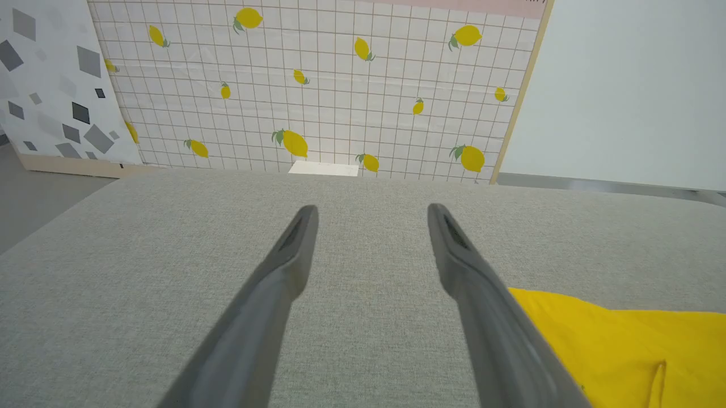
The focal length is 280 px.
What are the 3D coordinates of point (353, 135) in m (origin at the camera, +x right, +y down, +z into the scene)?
(-0.026, -0.191, 0.904)

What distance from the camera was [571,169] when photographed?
1.11m

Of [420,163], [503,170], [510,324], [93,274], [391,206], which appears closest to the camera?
[510,324]

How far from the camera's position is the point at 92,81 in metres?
0.85

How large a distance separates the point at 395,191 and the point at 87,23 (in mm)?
1044

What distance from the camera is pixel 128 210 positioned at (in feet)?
1.09

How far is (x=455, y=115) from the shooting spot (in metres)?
0.85

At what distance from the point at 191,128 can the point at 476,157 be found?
960mm

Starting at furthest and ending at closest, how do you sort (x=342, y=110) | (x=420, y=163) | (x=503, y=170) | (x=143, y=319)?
(x=503, y=170) → (x=420, y=163) → (x=342, y=110) → (x=143, y=319)

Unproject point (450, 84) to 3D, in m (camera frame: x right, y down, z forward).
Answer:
(0.259, -0.319, 0.807)

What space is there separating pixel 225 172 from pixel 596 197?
58.6cm

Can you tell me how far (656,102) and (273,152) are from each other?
1.39 metres

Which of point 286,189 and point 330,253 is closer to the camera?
point 330,253

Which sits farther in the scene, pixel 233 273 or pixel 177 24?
pixel 177 24

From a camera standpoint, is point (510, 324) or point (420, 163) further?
point (420, 163)

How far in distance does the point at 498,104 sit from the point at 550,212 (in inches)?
22.50

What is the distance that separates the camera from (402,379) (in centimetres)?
18.1

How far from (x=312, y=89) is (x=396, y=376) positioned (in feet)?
2.64

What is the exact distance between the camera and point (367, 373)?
18.3 centimetres

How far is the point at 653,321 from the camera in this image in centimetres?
21.5

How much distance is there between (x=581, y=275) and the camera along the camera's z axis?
0.867ft

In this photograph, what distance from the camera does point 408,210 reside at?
0.35 meters

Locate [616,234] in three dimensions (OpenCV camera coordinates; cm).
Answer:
(31.2, 5.1, 32.8)
